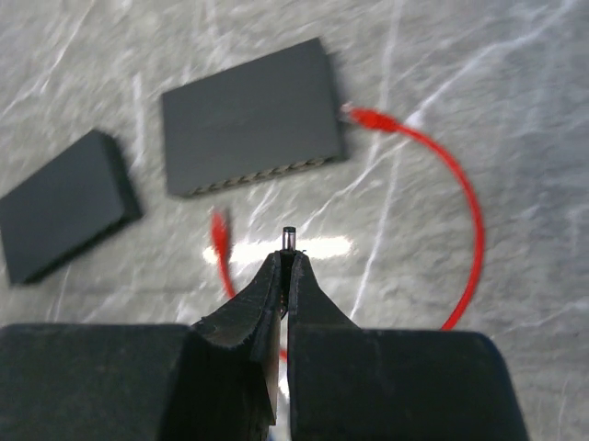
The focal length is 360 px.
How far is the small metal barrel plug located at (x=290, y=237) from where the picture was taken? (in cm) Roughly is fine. 15
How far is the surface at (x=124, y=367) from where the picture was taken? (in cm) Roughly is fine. 3
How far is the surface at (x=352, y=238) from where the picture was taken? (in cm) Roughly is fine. 28
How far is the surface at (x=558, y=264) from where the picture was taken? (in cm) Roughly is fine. 24
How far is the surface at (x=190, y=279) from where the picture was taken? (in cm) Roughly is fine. 32
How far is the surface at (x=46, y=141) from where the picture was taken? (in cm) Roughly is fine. 41
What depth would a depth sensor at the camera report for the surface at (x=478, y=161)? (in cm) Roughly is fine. 26
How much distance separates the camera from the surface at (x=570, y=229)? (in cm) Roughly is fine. 24
